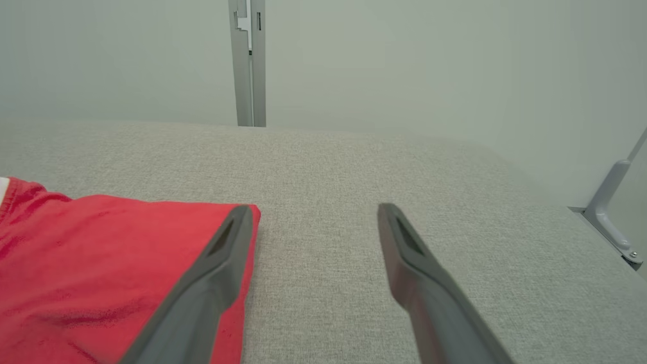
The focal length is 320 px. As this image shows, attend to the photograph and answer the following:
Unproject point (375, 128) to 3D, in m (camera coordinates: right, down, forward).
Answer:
(0.127, -0.131, 0.791)

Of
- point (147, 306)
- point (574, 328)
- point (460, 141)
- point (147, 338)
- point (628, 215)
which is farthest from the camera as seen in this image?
point (628, 215)

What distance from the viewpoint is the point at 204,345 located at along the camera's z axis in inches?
2.69

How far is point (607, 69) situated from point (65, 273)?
3.428ft

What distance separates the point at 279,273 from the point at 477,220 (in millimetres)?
214

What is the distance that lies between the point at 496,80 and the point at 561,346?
667mm

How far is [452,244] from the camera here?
11.60 inches

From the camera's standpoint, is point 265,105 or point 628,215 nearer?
point 265,105

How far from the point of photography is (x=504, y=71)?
73.8cm

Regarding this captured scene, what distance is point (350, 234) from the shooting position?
288 mm

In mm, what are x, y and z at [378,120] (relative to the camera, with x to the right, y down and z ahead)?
(132, -149, 780)

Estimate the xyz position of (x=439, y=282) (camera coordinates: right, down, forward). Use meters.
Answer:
(0.028, 0.024, 0.078)

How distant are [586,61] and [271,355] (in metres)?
0.912

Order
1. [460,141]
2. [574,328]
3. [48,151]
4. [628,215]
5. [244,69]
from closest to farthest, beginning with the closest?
[574,328] < [48,151] < [460,141] < [244,69] < [628,215]

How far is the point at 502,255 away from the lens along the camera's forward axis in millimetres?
293

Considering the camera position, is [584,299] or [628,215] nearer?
[584,299]

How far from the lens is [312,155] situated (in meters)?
0.400

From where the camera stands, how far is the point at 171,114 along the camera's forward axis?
2.413 ft

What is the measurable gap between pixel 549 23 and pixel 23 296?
0.937 metres

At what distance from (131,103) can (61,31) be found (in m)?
0.196

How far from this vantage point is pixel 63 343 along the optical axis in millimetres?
169

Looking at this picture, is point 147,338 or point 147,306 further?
point 147,306

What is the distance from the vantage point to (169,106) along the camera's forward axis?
2.383 ft
